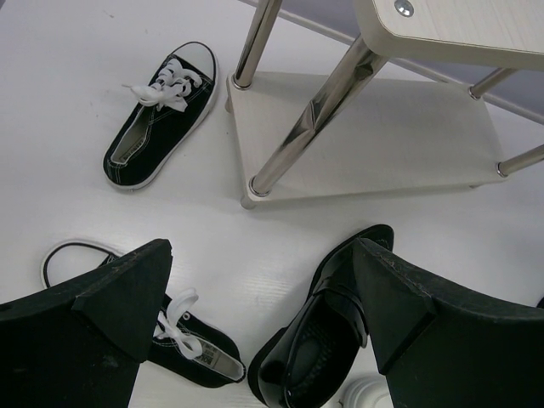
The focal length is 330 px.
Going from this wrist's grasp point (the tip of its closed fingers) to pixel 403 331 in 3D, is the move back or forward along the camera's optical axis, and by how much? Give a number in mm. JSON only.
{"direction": "back", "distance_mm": 56}

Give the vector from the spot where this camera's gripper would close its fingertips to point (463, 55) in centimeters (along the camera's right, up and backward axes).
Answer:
(11.9, 10.8, -4.8)

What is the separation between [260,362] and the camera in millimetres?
417

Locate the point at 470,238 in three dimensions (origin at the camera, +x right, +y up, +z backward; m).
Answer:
(0.360, -0.054, -0.605)

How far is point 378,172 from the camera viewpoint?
50.2 centimetres

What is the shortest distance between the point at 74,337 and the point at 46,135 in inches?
17.59

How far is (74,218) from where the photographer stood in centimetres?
41.1

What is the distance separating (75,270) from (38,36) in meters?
0.34

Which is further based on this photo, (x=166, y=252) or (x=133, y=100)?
(x=133, y=100)

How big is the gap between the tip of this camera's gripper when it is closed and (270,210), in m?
0.35

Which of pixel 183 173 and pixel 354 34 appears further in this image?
pixel 354 34

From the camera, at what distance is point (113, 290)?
9.8 centimetres

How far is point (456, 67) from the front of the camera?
2.297ft

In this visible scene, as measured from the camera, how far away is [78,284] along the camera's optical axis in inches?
3.62

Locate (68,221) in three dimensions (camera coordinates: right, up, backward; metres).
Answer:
(-0.255, -0.016, -0.408)

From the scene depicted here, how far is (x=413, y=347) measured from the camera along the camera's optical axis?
8.7cm

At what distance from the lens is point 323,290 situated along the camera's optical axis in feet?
1.34

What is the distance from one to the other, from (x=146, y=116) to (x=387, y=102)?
1.237ft

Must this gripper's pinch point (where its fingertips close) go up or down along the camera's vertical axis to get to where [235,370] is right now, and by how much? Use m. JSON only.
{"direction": "down", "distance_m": 0.156}

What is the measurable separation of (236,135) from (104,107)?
0.19m

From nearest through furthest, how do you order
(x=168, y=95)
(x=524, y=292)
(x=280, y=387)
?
(x=280, y=387) → (x=168, y=95) → (x=524, y=292)

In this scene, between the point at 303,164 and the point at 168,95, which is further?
the point at 303,164

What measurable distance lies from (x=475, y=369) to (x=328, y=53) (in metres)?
0.65

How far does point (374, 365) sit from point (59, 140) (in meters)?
0.53

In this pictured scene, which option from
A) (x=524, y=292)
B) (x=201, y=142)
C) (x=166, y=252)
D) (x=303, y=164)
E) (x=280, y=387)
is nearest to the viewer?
(x=166, y=252)

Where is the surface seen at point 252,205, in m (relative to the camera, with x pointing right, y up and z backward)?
(-0.031, 0.005, -0.476)

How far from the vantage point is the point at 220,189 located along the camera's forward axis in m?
0.48
